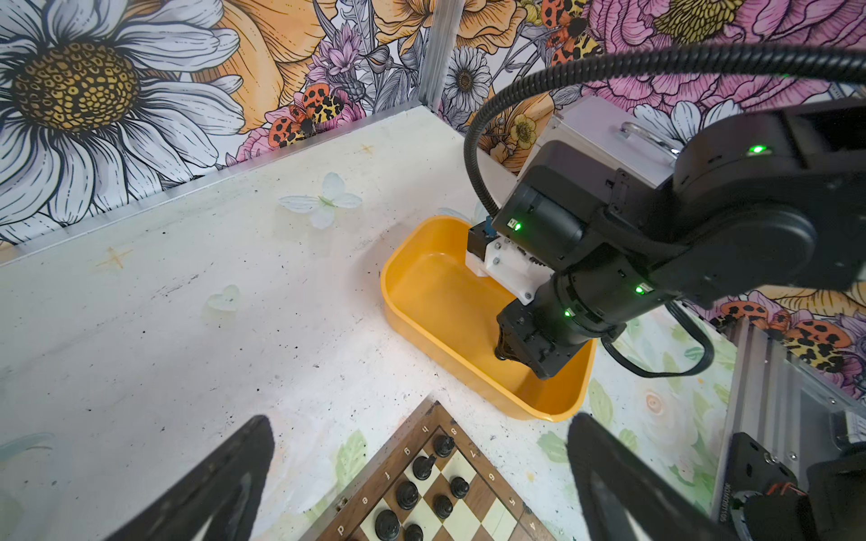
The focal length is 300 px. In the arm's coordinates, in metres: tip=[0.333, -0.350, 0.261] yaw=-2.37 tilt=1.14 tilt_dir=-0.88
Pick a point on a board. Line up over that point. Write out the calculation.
Board: pixel (491, 515)
Going straight down, the gripper lands at: (371, 489)
Offset right in the image ≈ 0.112 m
Offset up in the image ≈ -0.018 m
Image right, in the arm's axes = (cos(yaw), sin(yaw)) = (cos(-2.37), sin(-2.37)) = (-0.717, -0.697)
Image up, in the arm's axes = (-sin(yaw), cos(yaw)) = (0.697, -0.717)
Move = offset right × image right + offset up × image up = 0.112 × (-0.717, -0.697) + (-0.018) × (0.697, -0.717) = (-0.093, -0.065) m
Target = tip + move = (0.333, -0.350) + (-0.093, -0.065) = (0.240, -0.415) m
Distance to move = √((-0.093)² + (-0.065)²) = 0.113 m
Lined up to begin with (within 0.02 m)? 0.113 ≥ 0.02, so no
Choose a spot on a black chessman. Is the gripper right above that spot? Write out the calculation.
Black chessman: pixel (443, 446)
Going straight down, the gripper lands at: (371, 489)
Offset right in the image ≈ 0.065 m
Offset up in the image ≈ 0.031 m
Image right, in the arm's axes = (cos(yaw), sin(yaw)) = (cos(-2.37), sin(-2.37)) = (-0.717, -0.697)
Image up, in the arm's axes = (-sin(yaw), cos(yaw)) = (0.697, -0.717)
Move = offset right × image right + offset up × image up = 0.065 × (-0.717, -0.697) + 0.031 × (0.697, -0.717) = (-0.025, -0.068) m
Target = tip + move = (0.333, -0.350) + (-0.025, -0.068) = (0.308, -0.418) m
Distance to move = √((-0.025)² + (-0.068)²) = 0.072 m
Lined up (within 0.02 m)? 0.072 ≥ 0.02, so no
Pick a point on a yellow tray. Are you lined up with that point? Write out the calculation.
Yellow tray: pixel (443, 305)
Going straight down, the gripper lands at: (371, 489)
Offset right in the image ≈ 0.077 m
Offset up in the image ≈ 0.188 m
Image right, in the arm's axes = (cos(yaw), sin(yaw)) = (cos(-2.37), sin(-2.37)) = (-0.717, -0.697)
Image up, in the arm's axes = (-sin(yaw), cos(yaw)) = (0.697, -0.717)
Move = offset right × image right + offset up × image up = 0.077 × (-0.717, -0.697) + 0.188 × (0.697, -0.717) = (0.076, -0.188) m
Target = tip + move = (0.333, -0.350) + (0.076, -0.188) = (0.409, -0.538) m
Distance to move = √(0.076² + (-0.188)²) = 0.203 m
Lined up (within 0.02 m)? 0.203 ≥ 0.02, so no
